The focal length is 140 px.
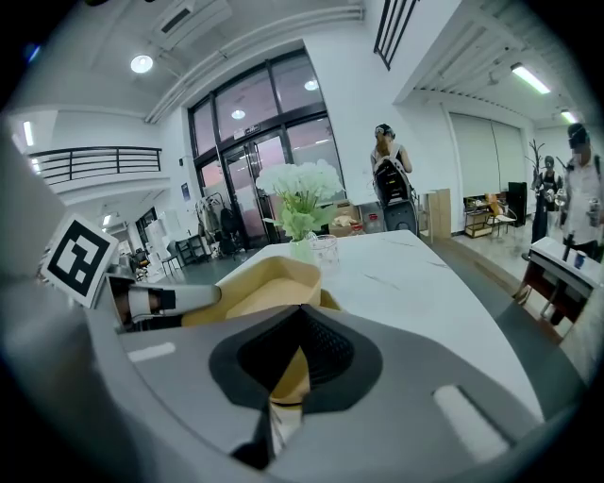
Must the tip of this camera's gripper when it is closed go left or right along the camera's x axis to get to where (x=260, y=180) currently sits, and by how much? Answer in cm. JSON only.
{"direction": "left", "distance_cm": 7.0}

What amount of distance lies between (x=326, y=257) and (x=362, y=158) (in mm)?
2487

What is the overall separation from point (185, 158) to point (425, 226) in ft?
18.40

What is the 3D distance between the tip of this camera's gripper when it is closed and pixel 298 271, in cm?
10.4

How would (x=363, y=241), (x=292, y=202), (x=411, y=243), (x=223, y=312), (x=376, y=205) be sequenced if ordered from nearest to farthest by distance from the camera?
(x=223, y=312) < (x=292, y=202) < (x=411, y=243) < (x=363, y=241) < (x=376, y=205)

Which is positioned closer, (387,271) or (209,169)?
(387,271)

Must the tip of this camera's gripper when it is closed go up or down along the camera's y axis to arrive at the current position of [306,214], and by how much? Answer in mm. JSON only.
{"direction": "up", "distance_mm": 91}

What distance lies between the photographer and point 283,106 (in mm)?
2391

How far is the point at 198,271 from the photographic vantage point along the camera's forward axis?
9.230 feet

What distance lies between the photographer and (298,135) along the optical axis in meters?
2.58

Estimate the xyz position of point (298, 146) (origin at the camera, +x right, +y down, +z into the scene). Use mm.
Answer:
(-91, -1815, 2646)

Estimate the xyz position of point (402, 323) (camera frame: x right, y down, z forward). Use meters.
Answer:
(0.159, 0.141, 0.181)

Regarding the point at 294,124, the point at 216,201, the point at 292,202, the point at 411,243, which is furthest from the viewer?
the point at 216,201

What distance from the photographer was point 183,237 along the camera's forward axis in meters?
3.54

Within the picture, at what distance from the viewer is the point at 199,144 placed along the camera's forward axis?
9.971ft

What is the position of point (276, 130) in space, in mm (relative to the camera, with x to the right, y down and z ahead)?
(-546, -2195, 2576)

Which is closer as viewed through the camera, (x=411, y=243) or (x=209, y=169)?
(x=411, y=243)

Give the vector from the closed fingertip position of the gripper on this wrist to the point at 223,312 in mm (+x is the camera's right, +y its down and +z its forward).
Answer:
(-93, 44, 46)

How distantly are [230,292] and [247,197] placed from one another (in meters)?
3.36

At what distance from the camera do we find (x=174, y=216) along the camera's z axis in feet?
11.06

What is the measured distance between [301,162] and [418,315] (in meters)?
3.03

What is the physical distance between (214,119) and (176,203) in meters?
2.55

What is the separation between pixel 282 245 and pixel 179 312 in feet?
2.06

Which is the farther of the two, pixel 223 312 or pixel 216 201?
pixel 216 201

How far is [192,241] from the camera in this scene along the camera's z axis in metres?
3.33

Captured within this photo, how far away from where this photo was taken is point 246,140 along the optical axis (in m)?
2.73

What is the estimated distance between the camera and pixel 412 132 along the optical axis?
5.965 feet
